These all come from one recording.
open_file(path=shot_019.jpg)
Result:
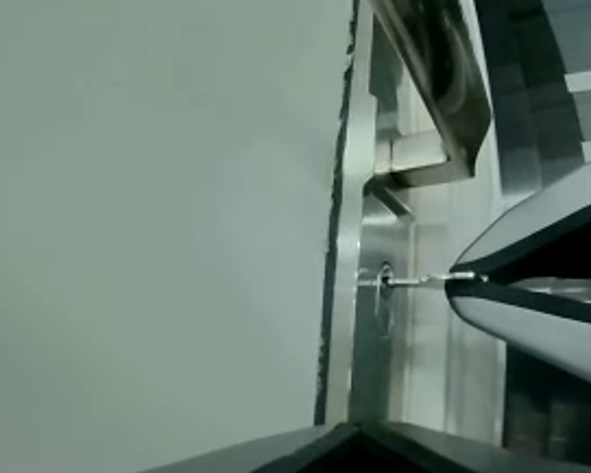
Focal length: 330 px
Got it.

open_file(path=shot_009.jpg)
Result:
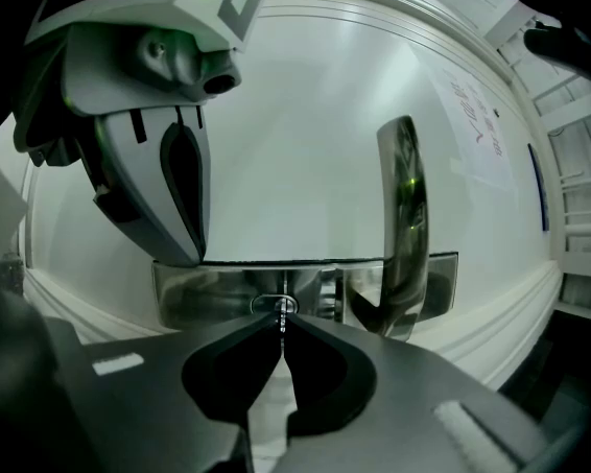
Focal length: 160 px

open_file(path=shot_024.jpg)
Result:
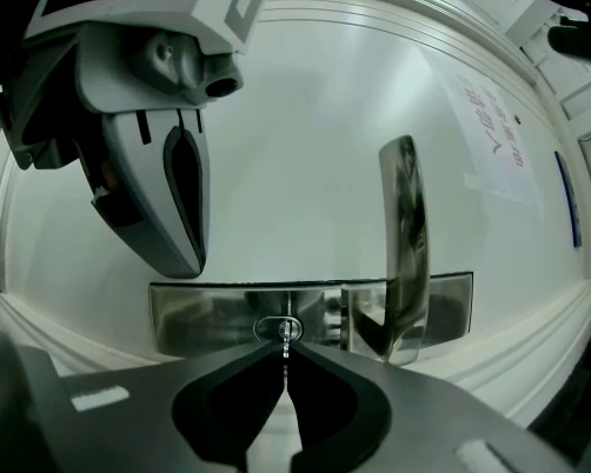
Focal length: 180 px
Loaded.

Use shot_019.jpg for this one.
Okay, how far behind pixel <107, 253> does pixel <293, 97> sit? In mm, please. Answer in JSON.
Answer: {"answer_mm": 61}
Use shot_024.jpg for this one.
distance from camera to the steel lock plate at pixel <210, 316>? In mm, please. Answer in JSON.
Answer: {"answer_mm": 129}
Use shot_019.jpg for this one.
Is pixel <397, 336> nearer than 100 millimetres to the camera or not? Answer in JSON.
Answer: {"answer": false}
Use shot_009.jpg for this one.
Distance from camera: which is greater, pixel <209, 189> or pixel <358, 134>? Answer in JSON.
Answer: {"answer": "pixel <358, 134>"}
